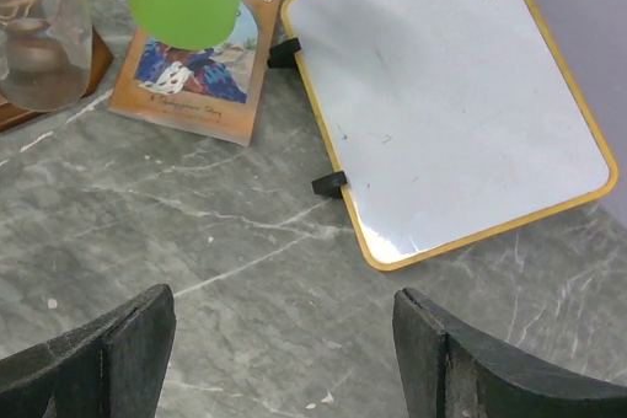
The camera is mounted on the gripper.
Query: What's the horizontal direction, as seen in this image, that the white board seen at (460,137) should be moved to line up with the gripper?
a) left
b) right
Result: a) left
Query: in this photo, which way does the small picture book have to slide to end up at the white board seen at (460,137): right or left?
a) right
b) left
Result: a) right
